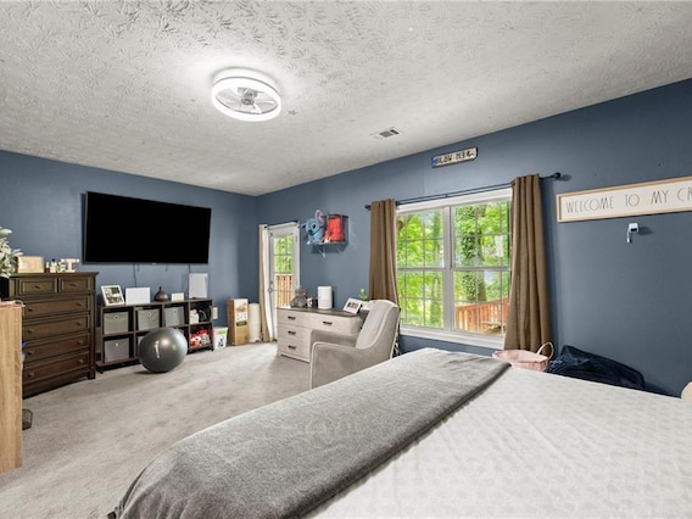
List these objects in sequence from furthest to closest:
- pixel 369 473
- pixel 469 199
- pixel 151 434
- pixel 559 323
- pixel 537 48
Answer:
1. pixel 469 199
2. pixel 559 323
3. pixel 151 434
4. pixel 537 48
5. pixel 369 473

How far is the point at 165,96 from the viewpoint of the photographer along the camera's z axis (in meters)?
2.51

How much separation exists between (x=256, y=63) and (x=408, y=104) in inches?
48.4

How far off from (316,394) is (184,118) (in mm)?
2624

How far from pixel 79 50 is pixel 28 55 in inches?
13.5

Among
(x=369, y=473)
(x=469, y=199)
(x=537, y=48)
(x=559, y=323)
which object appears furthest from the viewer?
(x=469, y=199)

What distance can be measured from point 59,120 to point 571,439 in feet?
13.5

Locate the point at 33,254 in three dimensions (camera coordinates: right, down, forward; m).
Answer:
(-3.63, -0.06, 3.84)

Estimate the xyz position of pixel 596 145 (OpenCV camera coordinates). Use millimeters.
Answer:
(2071, -944, 2810)

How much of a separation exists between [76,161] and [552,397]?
206 inches

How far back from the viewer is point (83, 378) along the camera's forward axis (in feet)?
12.3

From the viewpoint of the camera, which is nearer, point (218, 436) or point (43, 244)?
point (218, 436)

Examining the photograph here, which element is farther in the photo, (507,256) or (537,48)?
(507,256)

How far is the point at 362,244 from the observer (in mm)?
4469

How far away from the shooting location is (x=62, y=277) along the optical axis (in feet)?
11.6

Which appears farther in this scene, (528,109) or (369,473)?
(528,109)

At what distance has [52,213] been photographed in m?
3.97

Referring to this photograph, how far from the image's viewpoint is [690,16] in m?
1.82

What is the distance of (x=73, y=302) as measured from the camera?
3.61m

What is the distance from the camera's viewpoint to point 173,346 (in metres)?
3.92

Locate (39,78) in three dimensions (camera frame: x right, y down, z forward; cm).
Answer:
(-207, -122, 223)

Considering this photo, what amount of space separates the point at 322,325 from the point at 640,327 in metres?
3.07

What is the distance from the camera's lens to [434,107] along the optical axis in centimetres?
280
